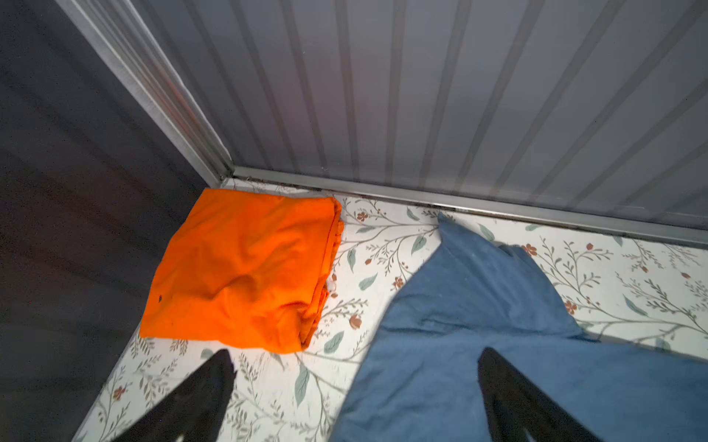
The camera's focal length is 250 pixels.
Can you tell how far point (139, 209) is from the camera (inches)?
14.1

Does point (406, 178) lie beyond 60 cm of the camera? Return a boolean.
false

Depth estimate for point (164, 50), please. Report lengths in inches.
12.6

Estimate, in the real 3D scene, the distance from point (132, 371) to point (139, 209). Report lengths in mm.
201

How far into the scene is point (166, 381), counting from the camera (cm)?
29.6

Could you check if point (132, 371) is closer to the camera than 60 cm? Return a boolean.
true

